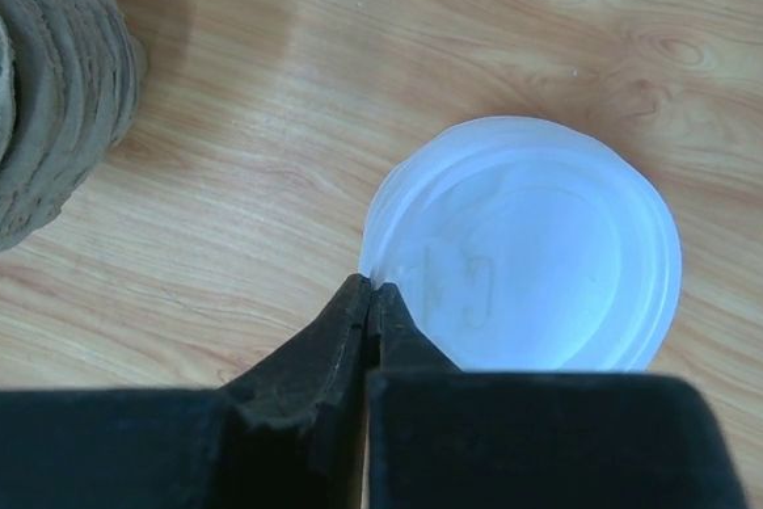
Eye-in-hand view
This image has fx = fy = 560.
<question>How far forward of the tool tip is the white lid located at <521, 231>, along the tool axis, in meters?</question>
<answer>0.021</answer>
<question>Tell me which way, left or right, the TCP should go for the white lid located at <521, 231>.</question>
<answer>right</answer>
